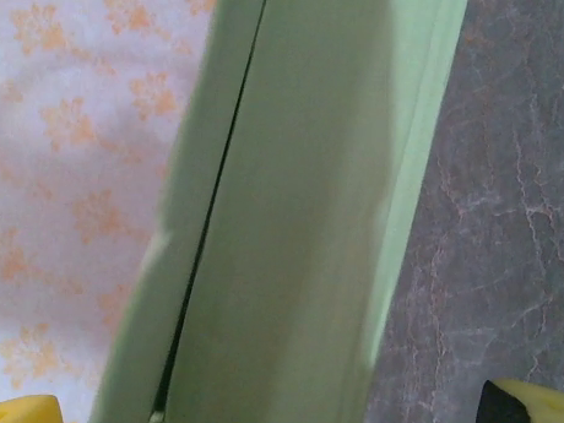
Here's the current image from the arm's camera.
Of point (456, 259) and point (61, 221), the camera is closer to point (456, 259).
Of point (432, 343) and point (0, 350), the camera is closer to point (432, 343).
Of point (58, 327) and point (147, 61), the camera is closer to point (58, 327).
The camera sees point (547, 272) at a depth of 0.23 meters.
